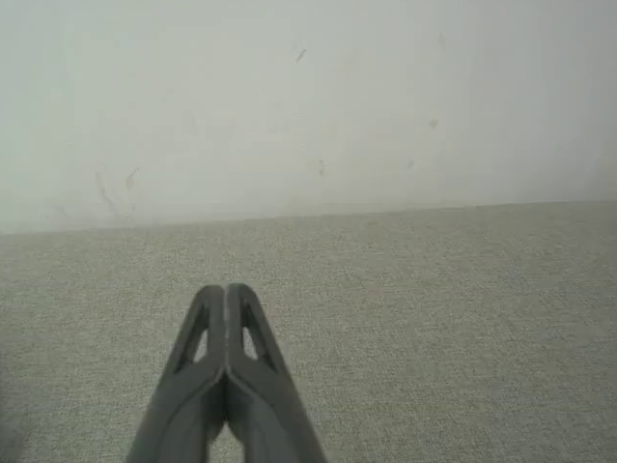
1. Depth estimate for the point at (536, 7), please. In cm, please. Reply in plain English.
About 50.8 cm.
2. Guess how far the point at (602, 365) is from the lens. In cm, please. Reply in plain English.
The depth is 29.0 cm.
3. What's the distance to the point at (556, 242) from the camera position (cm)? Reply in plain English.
Roughly 41.5 cm from the viewpoint.
